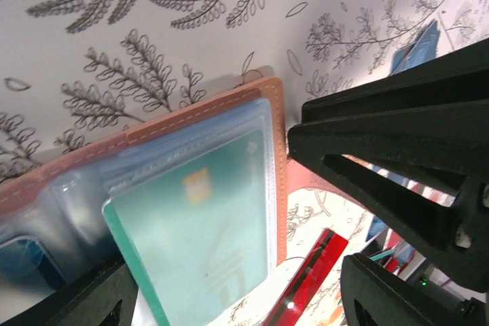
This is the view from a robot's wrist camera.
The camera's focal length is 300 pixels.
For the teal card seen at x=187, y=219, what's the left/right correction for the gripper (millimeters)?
17 millimetres to the left

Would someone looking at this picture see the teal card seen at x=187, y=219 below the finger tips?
no

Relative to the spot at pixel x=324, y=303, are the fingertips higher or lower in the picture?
higher

